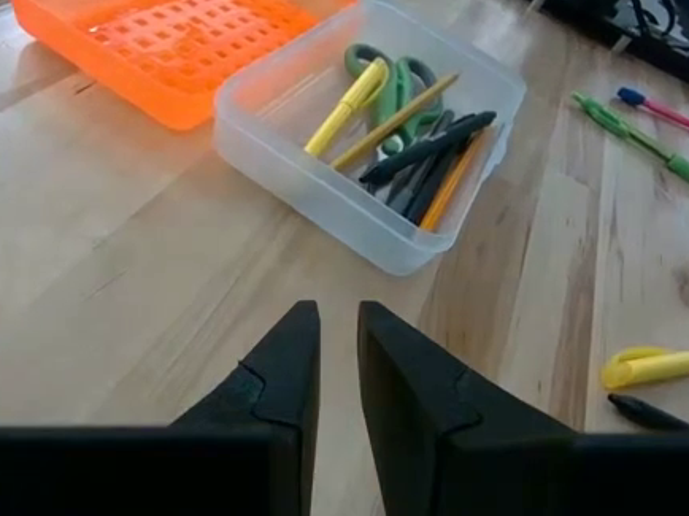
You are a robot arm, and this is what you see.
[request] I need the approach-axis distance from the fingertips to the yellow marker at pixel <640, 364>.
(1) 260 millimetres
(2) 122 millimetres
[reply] 2
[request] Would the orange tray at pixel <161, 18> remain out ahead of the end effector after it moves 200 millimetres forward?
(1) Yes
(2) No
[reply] 1
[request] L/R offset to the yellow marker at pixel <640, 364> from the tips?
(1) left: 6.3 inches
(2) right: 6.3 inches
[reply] 2
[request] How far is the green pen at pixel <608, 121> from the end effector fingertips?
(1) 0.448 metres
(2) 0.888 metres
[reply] 1
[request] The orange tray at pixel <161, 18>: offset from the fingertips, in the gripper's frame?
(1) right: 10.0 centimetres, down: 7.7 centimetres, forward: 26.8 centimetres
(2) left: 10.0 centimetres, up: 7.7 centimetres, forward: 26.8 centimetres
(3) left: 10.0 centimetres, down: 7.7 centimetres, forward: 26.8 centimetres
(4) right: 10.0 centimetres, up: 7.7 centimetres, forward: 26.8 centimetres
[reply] 2
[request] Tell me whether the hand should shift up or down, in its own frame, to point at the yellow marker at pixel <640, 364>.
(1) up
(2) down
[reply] 2
